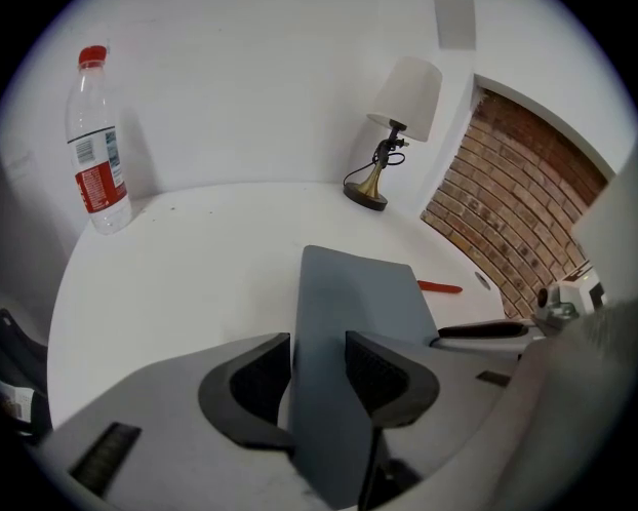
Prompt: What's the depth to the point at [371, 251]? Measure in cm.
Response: The depth is 23.6 centimetres.

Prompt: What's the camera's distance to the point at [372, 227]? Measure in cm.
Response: The camera is 30.7 centimetres from the point at [372, 227].

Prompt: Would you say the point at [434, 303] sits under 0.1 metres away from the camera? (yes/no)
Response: No.

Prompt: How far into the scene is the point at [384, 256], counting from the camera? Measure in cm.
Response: About 23.9 centimetres.

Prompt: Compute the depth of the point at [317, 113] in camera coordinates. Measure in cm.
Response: Maybe 27.7 centimetres.

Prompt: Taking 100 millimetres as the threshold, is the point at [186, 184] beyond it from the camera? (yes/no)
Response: Yes.

